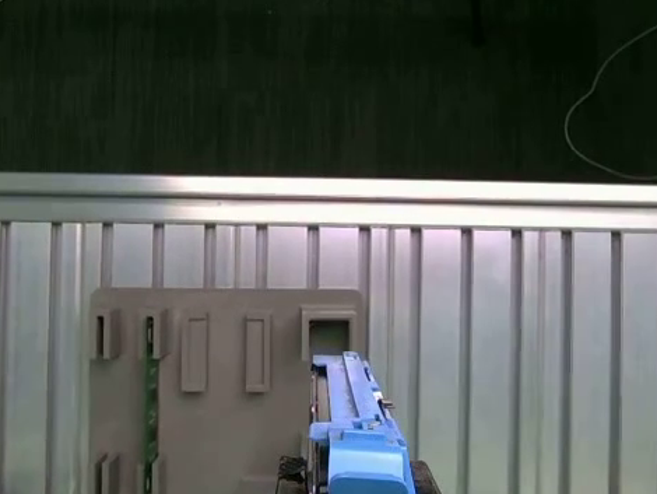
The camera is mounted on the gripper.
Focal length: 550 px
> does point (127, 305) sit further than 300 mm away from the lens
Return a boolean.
True
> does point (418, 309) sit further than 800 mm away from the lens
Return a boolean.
False
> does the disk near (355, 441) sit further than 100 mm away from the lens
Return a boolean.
True
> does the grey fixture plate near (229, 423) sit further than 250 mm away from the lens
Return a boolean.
True
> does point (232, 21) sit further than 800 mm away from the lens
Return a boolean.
True
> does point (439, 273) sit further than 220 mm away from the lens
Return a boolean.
True
